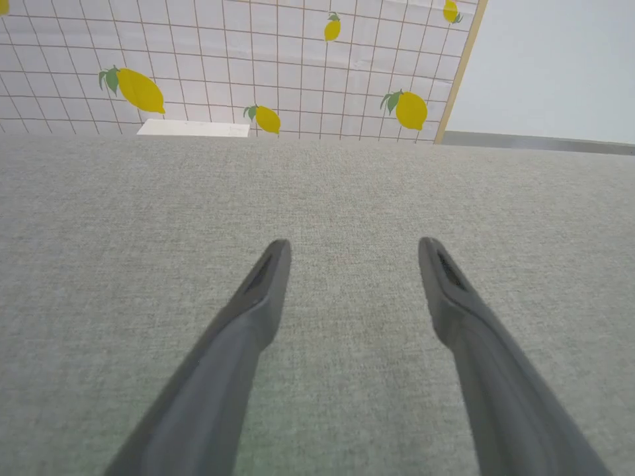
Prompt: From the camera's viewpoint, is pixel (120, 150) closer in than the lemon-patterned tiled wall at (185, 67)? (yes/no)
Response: yes

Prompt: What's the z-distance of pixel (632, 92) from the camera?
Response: Estimated at 84.8 centimetres.

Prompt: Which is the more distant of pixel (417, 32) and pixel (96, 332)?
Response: Pixel (417, 32), by depth.

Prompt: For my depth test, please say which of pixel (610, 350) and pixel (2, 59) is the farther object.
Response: Pixel (2, 59) is more distant.

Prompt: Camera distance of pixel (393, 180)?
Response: The camera is 20.5 centimetres from pixel (393, 180).

